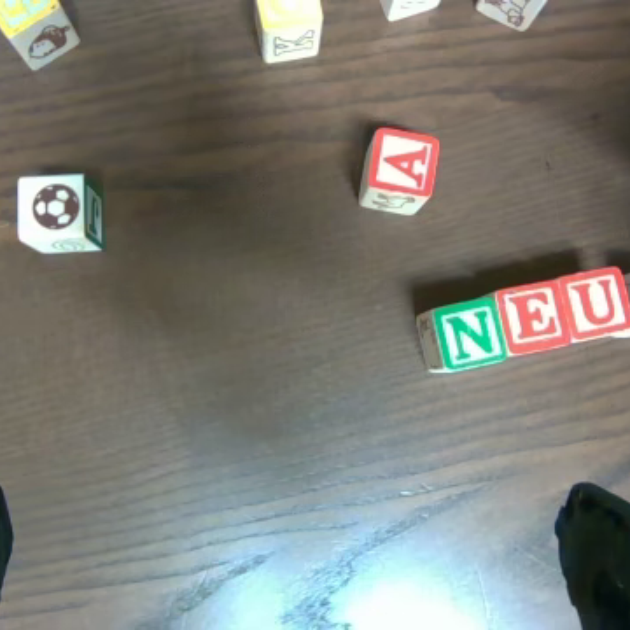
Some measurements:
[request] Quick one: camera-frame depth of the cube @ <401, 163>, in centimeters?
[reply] 26.0 cm
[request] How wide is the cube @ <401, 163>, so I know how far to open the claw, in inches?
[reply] 1.3 in
